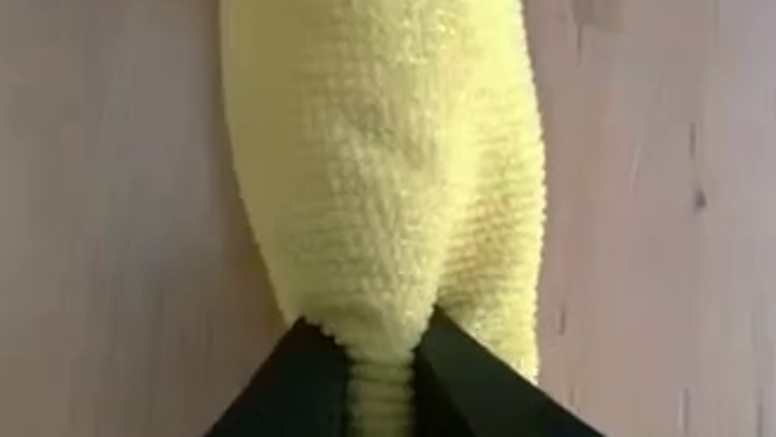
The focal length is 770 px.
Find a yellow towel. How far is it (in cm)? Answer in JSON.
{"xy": [378, 86], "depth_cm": 9.8}
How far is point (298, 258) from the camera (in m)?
0.097
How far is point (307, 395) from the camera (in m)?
0.076
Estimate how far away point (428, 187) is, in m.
0.098
